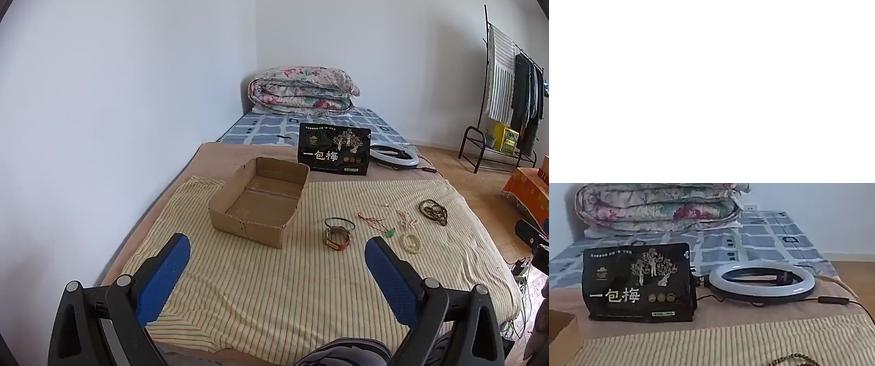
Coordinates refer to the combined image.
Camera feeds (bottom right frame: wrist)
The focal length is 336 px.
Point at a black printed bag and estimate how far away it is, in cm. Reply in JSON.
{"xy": [640, 283], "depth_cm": 64.4}
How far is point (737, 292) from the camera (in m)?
0.710
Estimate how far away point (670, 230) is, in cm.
136.7
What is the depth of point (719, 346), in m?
0.577
